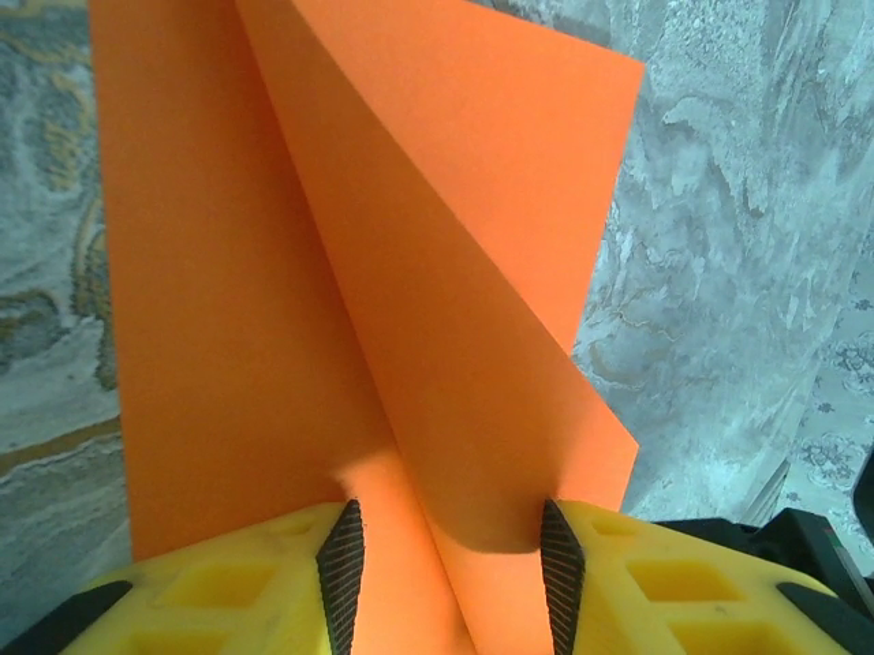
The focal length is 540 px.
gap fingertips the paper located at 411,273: 4.6 cm
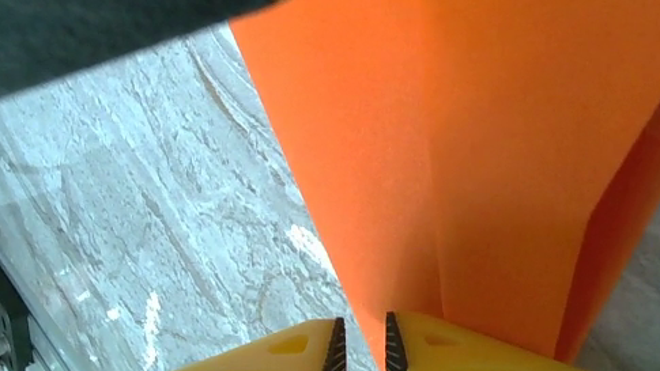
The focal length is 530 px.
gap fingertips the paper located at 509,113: 4.8 cm
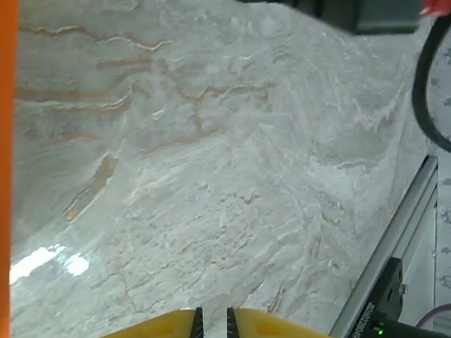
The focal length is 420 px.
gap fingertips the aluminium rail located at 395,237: 38.3 cm
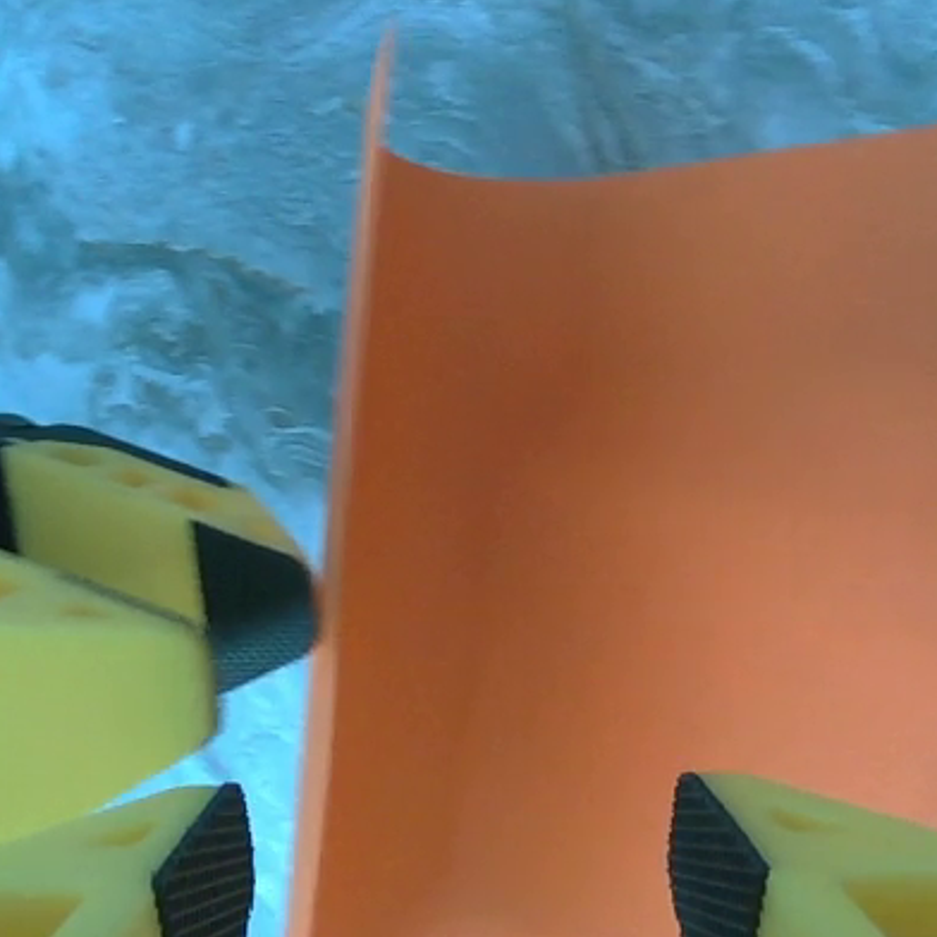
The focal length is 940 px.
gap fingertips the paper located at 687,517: 8.8 cm
